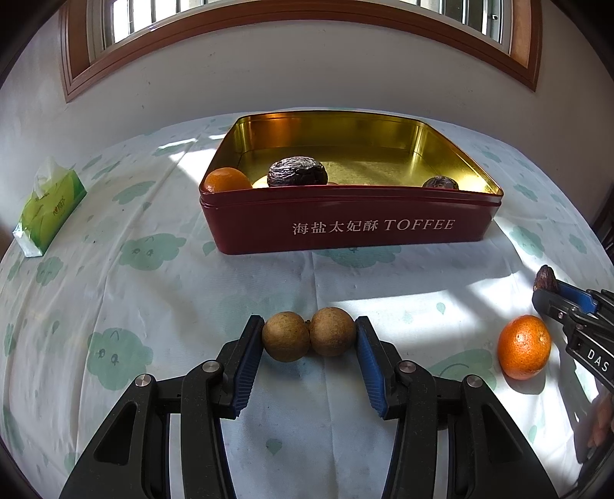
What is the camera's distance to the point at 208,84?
1.407 feet

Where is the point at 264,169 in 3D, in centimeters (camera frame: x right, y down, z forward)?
(-4.7, -9.7, 23.8)

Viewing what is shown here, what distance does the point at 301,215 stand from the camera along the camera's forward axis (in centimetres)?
14.1

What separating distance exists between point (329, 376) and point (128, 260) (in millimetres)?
179

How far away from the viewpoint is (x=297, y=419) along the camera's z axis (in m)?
0.095

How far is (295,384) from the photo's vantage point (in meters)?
0.107

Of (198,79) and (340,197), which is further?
(198,79)

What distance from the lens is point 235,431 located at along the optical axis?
0.089 metres

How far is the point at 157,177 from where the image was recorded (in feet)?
0.811

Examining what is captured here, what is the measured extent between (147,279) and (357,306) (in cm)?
15.0

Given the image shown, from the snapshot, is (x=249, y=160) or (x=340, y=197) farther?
(x=249, y=160)

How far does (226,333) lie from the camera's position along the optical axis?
12.5 cm

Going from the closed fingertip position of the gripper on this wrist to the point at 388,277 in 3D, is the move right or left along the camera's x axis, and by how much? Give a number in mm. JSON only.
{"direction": "right", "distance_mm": 53}

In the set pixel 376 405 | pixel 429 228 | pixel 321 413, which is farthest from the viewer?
pixel 429 228

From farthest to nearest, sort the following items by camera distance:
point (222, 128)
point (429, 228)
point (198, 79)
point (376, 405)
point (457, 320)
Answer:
point (198, 79) > point (222, 128) > point (429, 228) > point (457, 320) > point (376, 405)

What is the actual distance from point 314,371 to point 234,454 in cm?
6.2

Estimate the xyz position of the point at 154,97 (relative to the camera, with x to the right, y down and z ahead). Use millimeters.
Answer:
(-415, -439, 422)

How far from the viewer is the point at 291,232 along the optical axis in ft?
0.496

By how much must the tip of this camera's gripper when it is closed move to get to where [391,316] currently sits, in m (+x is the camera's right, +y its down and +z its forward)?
(0.050, -0.001, 0.002)

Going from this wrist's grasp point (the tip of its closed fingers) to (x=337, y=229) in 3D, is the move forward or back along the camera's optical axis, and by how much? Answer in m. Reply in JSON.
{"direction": "forward", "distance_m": 0.022}

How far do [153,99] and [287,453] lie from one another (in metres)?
0.750

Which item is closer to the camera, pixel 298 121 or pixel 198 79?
pixel 298 121

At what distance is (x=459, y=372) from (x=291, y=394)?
9.6 cm

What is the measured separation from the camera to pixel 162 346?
0.380 ft

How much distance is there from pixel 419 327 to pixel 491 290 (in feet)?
0.254

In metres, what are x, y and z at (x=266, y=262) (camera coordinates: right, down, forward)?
(-0.029, 0.002, 0.158)

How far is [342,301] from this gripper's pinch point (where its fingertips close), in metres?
0.024
